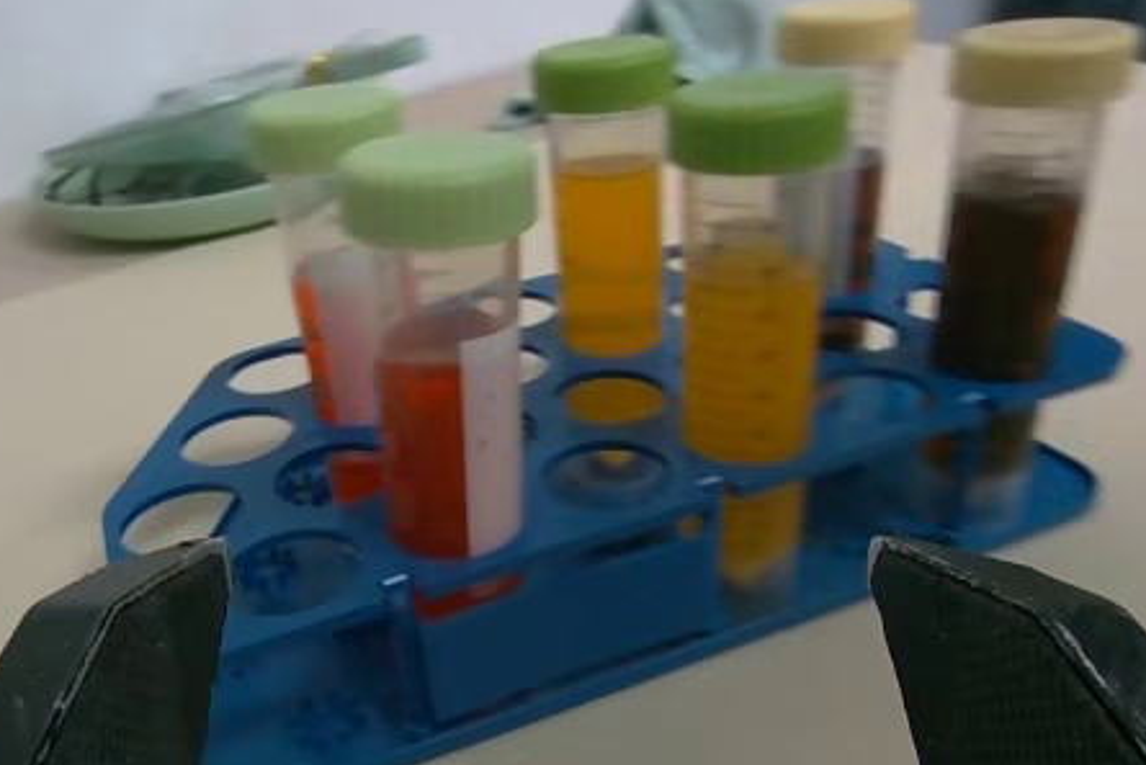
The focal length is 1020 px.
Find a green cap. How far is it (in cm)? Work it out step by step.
Location: (418, 191)
Endpoints: (341, 191), (534, 191)
Size in the image = 534 − 341 = 193 px
Physical size ≈ 3.2 cm
Distance from the camera = focal length × physical size / size in the image = 1020 × 3.2 / 193 = 16.9 cm
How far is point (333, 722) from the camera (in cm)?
21.3
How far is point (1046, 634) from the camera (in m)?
0.073
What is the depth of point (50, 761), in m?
0.063
